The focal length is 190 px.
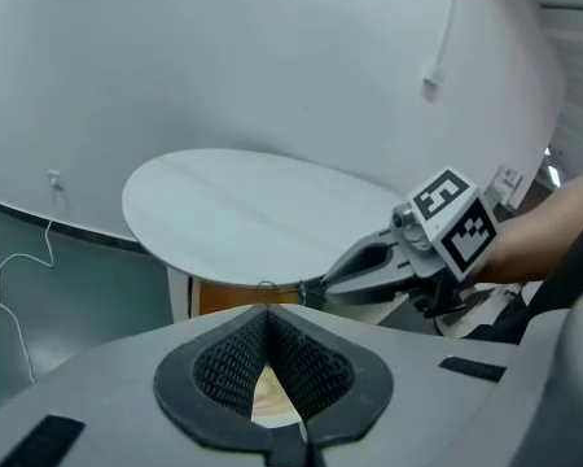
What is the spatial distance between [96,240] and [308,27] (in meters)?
1.585

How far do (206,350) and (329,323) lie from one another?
57 mm

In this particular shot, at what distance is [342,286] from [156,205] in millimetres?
330

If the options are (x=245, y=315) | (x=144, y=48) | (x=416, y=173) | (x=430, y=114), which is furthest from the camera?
(x=416, y=173)

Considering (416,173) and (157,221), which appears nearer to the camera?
(157,221)

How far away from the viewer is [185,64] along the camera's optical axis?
49.6cm

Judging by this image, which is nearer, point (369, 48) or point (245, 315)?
point (245, 315)

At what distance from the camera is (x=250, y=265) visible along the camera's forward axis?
28.9 cm

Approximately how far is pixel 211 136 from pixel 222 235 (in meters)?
0.585

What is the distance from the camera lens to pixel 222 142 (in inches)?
28.07

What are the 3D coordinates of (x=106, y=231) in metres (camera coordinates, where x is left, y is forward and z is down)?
(1.085, 0.866, 0.021)

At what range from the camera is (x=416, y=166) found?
0.946 meters

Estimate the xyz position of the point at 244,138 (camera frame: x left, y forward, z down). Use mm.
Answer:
(186, 722, -389)

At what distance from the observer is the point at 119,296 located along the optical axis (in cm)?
78.6

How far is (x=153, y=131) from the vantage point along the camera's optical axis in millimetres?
621

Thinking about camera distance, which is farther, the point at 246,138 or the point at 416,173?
the point at 416,173

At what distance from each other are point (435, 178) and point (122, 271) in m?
1.341

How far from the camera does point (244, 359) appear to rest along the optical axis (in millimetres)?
86

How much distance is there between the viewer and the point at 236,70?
55.5 cm

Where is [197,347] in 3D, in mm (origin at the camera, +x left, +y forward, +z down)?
(34, 65, 44)

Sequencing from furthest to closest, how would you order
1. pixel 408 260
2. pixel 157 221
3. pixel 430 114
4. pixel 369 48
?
pixel 430 114 → pixel 369 48 → pixel 157 221 → pixel 408 260

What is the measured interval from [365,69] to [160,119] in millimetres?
874

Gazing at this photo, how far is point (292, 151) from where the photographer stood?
0.792 meters
